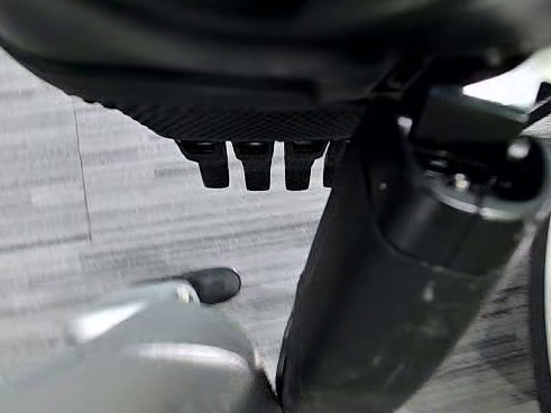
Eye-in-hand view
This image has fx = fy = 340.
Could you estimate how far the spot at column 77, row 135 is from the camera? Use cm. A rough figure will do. 65
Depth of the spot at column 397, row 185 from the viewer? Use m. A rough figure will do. 0.05
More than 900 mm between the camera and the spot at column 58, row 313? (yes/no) No
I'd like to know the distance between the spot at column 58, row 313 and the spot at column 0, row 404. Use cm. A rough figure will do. 53
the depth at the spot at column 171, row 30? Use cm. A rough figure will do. 5
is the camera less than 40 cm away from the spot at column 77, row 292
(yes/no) No
